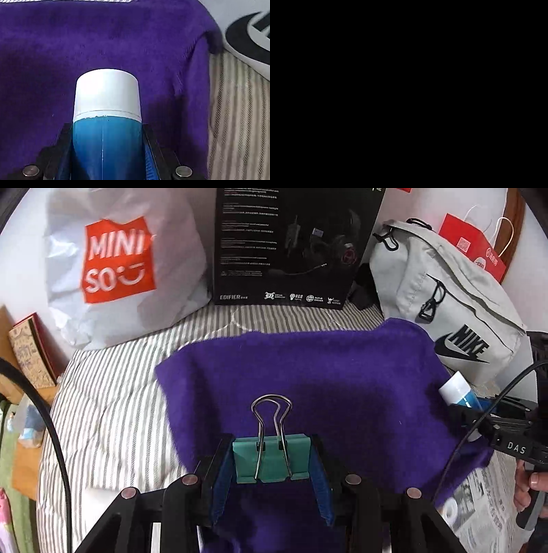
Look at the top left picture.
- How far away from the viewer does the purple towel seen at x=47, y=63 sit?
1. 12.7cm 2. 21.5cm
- 2
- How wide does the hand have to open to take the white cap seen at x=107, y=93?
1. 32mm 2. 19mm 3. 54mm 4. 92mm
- 1
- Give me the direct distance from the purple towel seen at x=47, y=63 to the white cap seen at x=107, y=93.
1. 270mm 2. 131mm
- 2
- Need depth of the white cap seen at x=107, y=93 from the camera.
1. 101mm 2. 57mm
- 1
